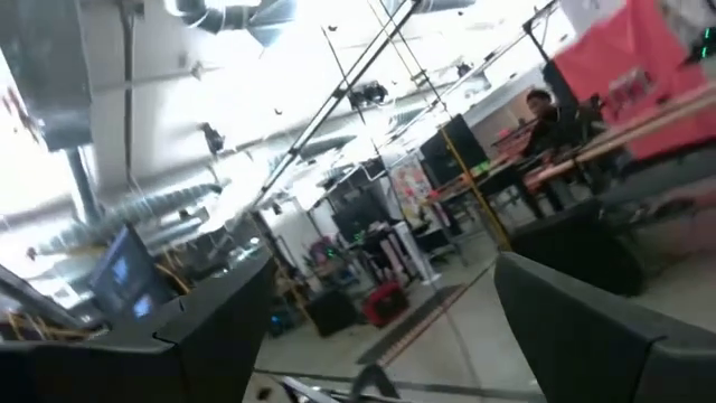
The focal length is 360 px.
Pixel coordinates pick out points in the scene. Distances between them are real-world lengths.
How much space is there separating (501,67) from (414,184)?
1.912 meters

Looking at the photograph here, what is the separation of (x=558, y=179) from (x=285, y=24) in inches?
100.31

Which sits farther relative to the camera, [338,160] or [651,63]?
[338,160]

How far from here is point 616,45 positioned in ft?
9.780

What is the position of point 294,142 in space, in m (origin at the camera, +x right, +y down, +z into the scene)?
(-0.848, -0.848, 5.054)

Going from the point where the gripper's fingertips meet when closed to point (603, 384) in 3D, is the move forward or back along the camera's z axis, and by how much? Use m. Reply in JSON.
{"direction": "back", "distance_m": 0.042}

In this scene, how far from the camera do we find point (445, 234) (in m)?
4.913

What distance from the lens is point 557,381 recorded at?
0.079 metres

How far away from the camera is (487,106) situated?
4.748 meters

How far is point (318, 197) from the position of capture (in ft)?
17.083

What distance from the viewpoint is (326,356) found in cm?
406.2

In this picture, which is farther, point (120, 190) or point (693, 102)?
point (120, 190)

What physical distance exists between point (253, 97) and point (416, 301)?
296.8cm

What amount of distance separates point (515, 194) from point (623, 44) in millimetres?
1510

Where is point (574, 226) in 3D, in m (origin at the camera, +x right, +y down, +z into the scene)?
(1.293, 0.136, 2.128)

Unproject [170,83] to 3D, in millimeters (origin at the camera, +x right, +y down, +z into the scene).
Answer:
(-1664, -1081, 3237)

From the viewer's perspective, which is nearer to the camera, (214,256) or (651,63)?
(651,63)

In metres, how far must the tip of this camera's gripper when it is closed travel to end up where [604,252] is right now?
2.451

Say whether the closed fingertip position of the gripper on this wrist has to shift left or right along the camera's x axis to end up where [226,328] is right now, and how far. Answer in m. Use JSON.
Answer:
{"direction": "left", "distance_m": 0.038}

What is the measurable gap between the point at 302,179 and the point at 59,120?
299.6cm

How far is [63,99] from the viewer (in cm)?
249.8

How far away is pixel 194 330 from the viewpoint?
64mm

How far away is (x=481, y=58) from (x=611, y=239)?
349.2 centimetres

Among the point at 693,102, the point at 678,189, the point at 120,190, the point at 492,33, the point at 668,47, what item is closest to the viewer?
the point at 693,102

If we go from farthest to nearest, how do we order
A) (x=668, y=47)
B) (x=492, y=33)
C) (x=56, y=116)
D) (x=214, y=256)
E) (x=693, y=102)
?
(x=214, y=256), (x=492, y=33), (x=668, y=47), (x=56, y=116), (x=693, y=102)

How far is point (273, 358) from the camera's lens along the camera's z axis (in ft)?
16.747

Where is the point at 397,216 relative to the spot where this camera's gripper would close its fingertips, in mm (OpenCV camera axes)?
(573, 161, 4945)
